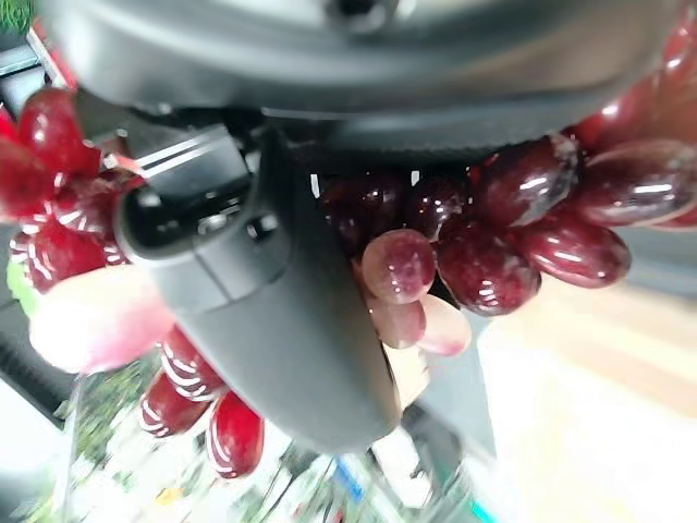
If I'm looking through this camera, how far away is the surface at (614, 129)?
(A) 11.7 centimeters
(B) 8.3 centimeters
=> (B)
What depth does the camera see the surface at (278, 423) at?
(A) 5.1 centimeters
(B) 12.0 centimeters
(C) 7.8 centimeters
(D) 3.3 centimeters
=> (C)
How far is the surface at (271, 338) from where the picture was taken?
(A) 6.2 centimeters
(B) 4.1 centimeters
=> (A)
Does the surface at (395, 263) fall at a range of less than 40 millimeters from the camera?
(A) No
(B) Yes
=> (A)
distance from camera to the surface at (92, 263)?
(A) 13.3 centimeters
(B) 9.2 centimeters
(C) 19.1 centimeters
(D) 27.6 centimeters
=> (B)
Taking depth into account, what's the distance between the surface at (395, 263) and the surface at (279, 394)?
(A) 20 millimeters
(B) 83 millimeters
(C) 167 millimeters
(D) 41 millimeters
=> (D)
